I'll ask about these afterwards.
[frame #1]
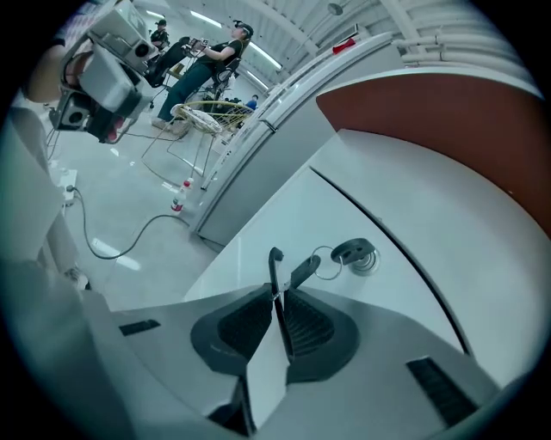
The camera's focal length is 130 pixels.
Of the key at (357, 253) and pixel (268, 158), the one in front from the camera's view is the key at (357, 253).
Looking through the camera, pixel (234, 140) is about 84.3cm away.
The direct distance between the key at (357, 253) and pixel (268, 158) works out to 50.7cm.
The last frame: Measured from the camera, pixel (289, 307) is 8.8cm away.
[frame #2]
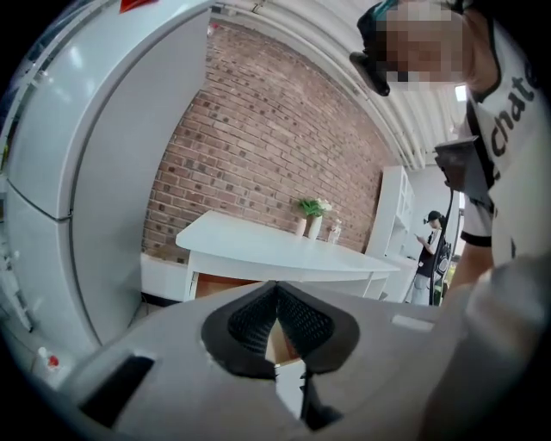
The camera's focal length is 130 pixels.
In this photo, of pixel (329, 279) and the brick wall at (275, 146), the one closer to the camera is pixel (329, 279).
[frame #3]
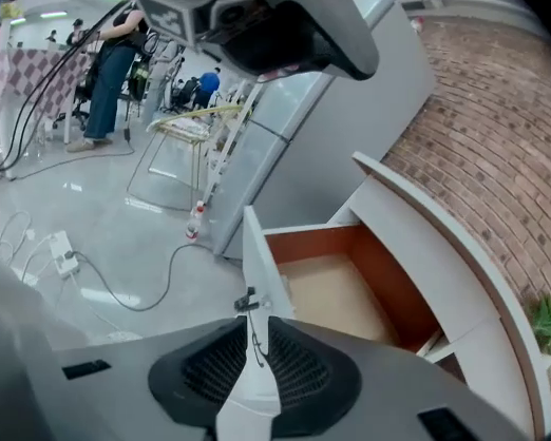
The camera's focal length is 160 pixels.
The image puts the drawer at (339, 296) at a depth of 31.9cm.
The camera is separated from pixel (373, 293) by 33.7cm.
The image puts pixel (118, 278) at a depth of 44.6cm.
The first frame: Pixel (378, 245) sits 8.6cm from the camera.
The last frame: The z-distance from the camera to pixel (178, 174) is 128.4cm.
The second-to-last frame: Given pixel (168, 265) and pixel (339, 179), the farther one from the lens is pixel (339, 179).
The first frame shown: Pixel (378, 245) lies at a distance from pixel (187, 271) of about 70.5cm.
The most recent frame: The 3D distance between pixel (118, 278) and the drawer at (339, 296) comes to 79.8cm.
